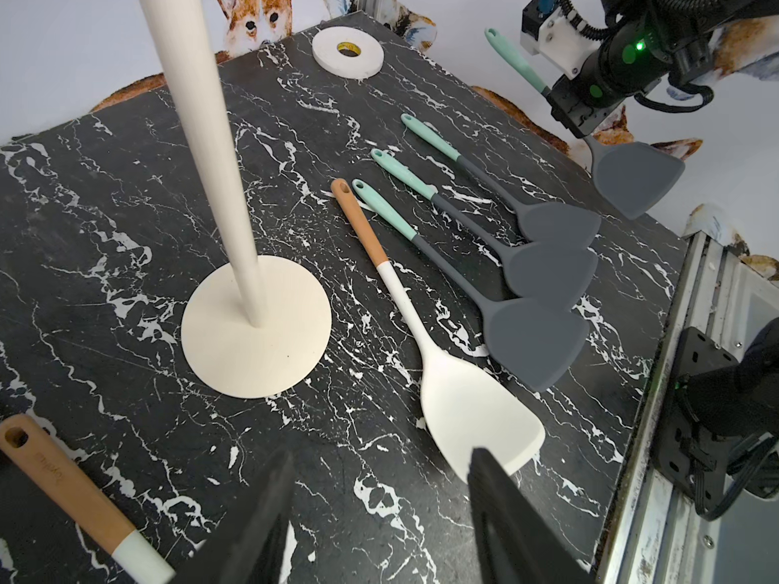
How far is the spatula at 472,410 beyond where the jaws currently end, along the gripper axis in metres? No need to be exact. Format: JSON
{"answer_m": 0.16}
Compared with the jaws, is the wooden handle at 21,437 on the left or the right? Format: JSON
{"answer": "left"}
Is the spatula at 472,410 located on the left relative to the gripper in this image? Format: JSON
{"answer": false}
